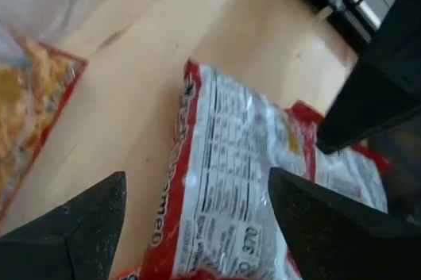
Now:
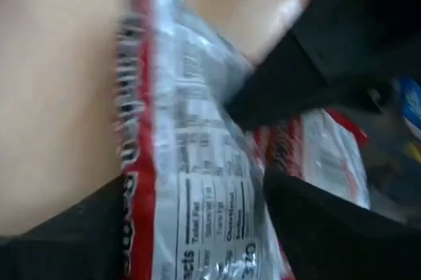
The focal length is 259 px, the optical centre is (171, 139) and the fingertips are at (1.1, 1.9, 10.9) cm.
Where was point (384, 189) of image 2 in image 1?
[417, 213]
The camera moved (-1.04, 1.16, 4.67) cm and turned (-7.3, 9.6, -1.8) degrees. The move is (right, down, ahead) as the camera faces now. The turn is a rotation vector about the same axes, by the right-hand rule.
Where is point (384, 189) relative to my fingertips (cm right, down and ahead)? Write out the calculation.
Match in image 1: (417, 213)
Lens distortion: small
Without the rotation = (417, 213) rotated by (7.3, -9.6, 1.8) degrees = (339, 177)
Disparity in x = 339 − 384 = -45 px
Pixels from centre = 339 − 171 = 168 px
Depth = (focal length × move right − pixels from centre × move ahead) / disparity = (259 × (-1.04) − 168 × 4.67) / (-45) = (-269.36 − 784.56) / (-45) = -1053.92 / (-45) = 23.4 cm
Right of the camera ≈ 19.6 cm
Down from the camera ≈ 4.5 cm
From the fingertips = (right, down, depth) − fingertips = (19.6, 4.5, 23.4) − (1.1, 1.9, 10.9) = (18.5, 2.6, 12.5) cm
If I closed now, would that point be between the fingertips? no
